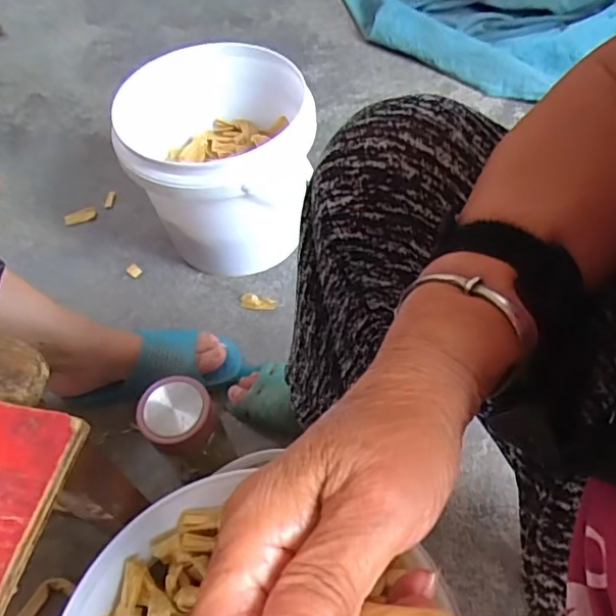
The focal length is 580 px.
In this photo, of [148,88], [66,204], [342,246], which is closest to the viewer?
[342,246]

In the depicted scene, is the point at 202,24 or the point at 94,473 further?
the point at 202,24

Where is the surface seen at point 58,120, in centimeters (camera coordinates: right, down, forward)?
(-44.8, -33.6, 103.2)

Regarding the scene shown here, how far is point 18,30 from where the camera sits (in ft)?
3.937

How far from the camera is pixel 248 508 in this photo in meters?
0.162

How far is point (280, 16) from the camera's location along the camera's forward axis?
1.200m

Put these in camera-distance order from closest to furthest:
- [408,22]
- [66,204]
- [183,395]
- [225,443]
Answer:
1. [183,395]
2. [225,443]
3. [66,204]
4. [408,22]

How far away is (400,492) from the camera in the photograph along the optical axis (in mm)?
158

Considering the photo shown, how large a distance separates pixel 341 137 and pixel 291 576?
249mm

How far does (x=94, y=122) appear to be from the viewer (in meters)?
1.028

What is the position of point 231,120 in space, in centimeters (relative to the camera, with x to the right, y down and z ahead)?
(-11.5, -28.0, 86.0)

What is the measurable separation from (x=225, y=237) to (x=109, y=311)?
201 millimetres

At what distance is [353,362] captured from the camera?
1.526 feet

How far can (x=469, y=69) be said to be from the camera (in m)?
1.035

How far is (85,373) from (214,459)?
0.692 ft

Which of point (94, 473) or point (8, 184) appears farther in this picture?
point (8, 184)

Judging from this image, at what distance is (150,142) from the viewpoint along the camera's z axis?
2.889 feet

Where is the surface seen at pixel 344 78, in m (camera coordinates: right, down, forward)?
(0.069, -0.437, 1.094)

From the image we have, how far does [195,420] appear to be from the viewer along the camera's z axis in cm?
52.4

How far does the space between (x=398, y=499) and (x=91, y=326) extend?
1.940 ft

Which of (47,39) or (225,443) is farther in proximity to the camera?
(47,39)

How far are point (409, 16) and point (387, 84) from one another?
15.6 cm

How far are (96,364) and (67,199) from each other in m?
0.378
